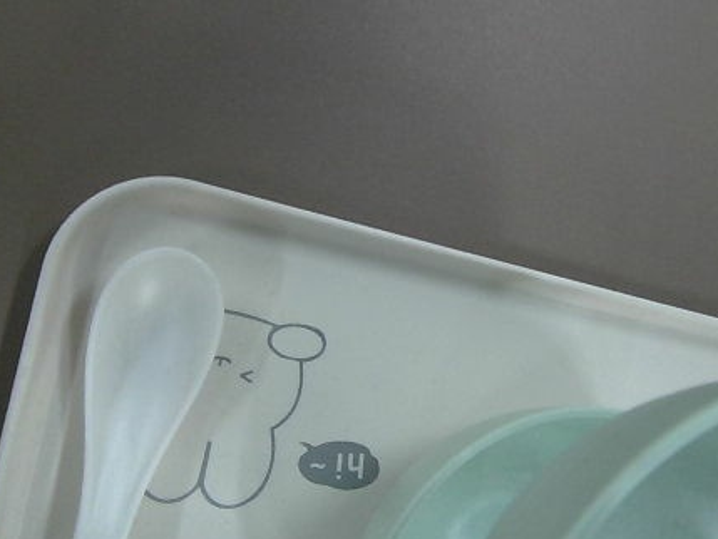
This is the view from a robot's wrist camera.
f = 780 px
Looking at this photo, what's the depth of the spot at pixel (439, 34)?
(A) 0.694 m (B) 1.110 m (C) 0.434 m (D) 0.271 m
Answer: D
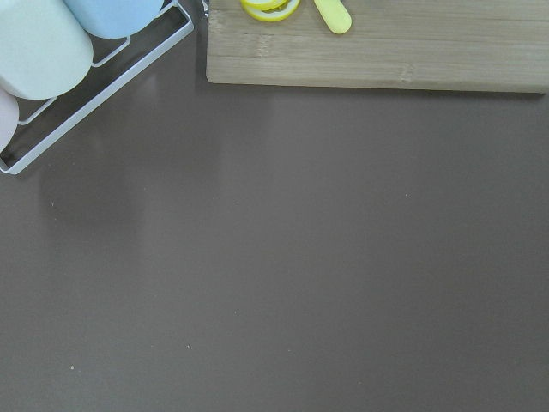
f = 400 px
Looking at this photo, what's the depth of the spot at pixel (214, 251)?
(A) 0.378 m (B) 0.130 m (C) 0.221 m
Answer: A
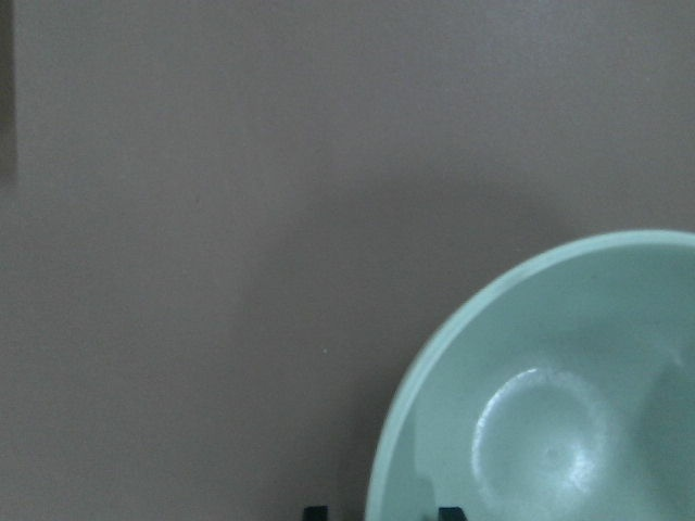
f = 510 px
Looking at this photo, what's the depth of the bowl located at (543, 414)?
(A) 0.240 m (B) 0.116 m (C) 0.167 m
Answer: C
